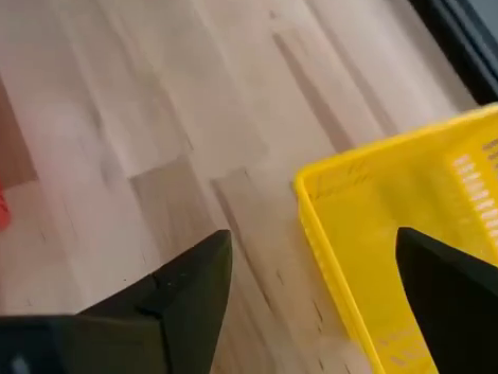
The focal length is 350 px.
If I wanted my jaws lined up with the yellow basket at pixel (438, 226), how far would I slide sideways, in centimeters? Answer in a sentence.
The left-right offset of the yellow basket at pixel (438, 226) with respect to the end effector is 10 cm right.
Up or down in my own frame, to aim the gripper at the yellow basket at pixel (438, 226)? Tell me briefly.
Move down.
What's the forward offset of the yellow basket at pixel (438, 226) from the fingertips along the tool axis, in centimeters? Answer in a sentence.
Along where the gripper points, the separation between its tips and the yellow basket at pixel (438, 226) is 13 cm.
